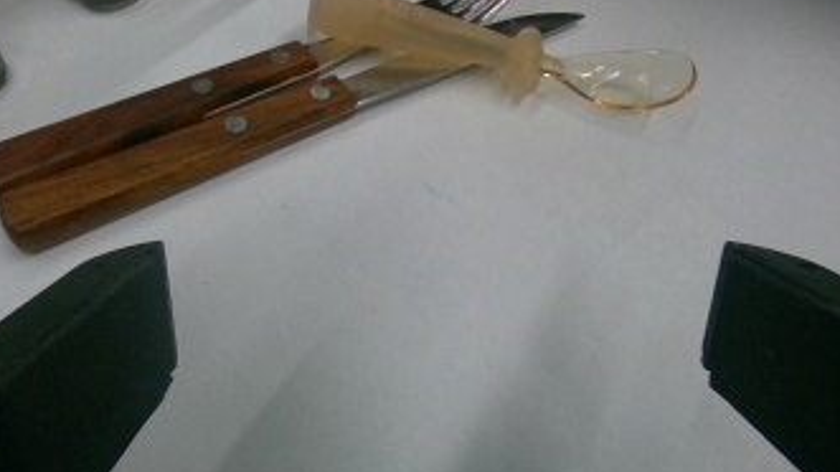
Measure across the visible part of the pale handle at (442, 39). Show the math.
Actual size ≈ 7.8 cm
Endpoints: (309, 5), (540, 64)
Apparent size = √((540 - 309)² + (64 - 5)²) = 238 px
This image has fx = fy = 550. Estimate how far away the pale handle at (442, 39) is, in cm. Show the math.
Distance from the camera = focal length · actual size / apparent size = 550 · 7.8 / 238 = 18.0 cm
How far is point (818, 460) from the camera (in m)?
0.064
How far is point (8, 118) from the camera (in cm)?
16.1
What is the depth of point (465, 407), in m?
0.124
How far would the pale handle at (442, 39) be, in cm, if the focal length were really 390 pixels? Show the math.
Distance from the camera = focal length · actual size / apparent size = 390 · 7.8 / 238 = 12.8 cm
